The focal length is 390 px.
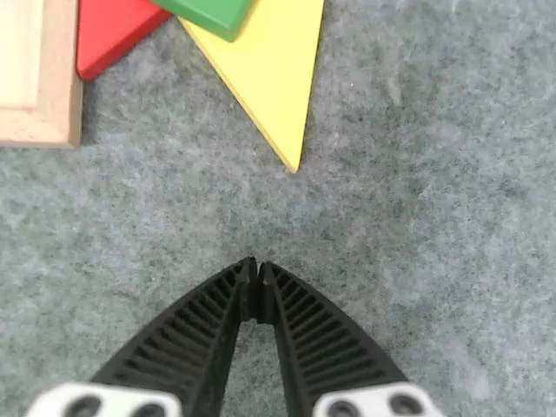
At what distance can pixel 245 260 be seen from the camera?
0.398 ft

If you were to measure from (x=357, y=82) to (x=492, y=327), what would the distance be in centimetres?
10.3

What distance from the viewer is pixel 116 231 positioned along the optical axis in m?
0.129

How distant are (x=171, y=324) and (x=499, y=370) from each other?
0.406 ft

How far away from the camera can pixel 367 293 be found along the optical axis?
0.139m

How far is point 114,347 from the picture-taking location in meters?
0.127

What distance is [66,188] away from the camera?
0.419 ft

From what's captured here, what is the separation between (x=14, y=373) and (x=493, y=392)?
16.3cm

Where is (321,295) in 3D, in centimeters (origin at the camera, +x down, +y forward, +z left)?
(2.5, 10.8, -1.3)

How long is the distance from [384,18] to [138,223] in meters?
0.116

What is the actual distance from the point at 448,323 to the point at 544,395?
0.049 metres

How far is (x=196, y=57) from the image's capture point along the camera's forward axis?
137 millimetres

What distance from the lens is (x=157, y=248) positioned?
0.131m

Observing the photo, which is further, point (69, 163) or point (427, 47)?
point (427, 47)

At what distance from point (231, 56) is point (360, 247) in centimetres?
7.9

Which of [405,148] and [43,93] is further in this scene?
[405,148]

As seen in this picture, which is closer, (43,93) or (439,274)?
(43,93)

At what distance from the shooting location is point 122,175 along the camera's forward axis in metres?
0.131

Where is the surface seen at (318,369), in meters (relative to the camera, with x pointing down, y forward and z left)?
(0.036, 0.085, -0.010)

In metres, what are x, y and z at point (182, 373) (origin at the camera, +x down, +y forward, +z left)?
(0.035, 0.081, 0.018)

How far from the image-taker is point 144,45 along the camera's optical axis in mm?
135
